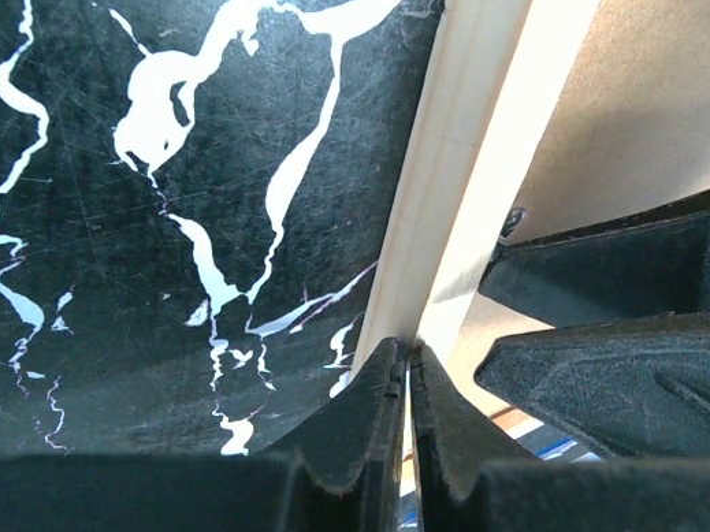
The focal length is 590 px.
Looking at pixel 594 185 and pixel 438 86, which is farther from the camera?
pixel 594 185

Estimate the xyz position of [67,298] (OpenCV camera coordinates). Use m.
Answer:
(-0.051, 0.006, 0.111)

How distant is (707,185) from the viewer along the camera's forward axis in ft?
0.616

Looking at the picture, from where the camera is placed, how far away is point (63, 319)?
0.373 ft

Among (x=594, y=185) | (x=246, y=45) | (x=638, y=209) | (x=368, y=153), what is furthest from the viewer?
(x=638, y=209)

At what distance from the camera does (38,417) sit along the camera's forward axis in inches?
5.08

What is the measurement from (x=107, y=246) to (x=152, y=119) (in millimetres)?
26

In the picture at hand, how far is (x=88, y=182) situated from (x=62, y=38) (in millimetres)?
23

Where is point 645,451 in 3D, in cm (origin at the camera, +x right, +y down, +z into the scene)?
(6.2, 4.0, 11.9)

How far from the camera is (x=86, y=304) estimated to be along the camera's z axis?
114mm

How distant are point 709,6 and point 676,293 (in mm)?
68

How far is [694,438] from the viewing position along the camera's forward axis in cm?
11.4

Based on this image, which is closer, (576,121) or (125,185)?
(125,185)

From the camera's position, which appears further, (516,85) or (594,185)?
(594,185)

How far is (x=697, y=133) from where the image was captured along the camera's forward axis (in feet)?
0.530

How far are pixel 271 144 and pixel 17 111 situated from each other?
39 mm

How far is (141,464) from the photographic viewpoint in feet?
0.113

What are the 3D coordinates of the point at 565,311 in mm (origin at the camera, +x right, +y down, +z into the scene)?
(56, 12, 151)

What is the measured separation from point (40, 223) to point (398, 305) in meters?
0.078

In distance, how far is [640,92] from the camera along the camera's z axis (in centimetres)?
13.6

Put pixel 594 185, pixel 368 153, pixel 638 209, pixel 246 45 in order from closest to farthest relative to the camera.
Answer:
pixel 246 45 → pixel 368 153 → pixel 594 185 → pixel 638 209

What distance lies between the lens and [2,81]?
0.266 ft

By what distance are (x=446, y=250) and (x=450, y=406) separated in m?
0.041
